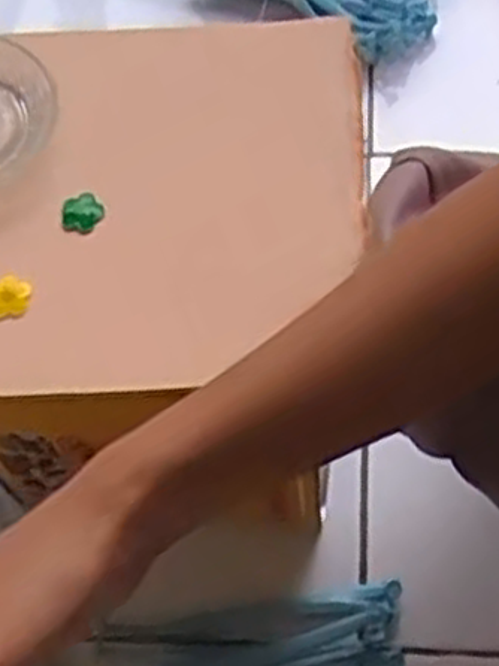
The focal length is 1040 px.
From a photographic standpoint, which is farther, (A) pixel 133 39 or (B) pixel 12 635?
(A) pixel 133 39

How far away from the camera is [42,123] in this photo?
58.1cm

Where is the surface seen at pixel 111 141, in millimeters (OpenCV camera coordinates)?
(-77, -108, 578)

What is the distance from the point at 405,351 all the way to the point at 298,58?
0.29m

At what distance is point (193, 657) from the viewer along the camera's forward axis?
0.69 m

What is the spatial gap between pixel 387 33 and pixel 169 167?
36.2 cm

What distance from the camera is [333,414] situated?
1.141 feet

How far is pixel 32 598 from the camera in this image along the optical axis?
1.003ft

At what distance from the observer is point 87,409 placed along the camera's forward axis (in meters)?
0.55

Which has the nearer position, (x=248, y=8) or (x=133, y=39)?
(x=133, y=39)

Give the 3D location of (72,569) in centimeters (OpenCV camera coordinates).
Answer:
(-5.1, 6.8, 31.1)

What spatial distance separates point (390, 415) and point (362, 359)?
25 millimetres

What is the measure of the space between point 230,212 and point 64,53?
0.445 feet

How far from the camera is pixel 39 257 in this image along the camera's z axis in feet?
1.83

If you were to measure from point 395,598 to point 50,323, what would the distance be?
1.019 ft

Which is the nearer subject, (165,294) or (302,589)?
(165,294)

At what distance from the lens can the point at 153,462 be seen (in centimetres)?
32.9

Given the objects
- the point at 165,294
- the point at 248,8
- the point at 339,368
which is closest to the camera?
the point at 339,368

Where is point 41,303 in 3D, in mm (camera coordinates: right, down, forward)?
(-110, -16, 554)

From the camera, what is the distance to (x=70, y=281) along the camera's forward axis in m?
0.56

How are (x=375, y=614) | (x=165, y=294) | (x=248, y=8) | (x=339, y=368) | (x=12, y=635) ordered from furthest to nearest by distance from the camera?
(x=248, y=8), (x=375, y=614), (x=165, y=294), (x=339, y=368), (x=12, y=635)

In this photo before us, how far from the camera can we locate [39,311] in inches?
21.78

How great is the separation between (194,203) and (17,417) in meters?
0.15
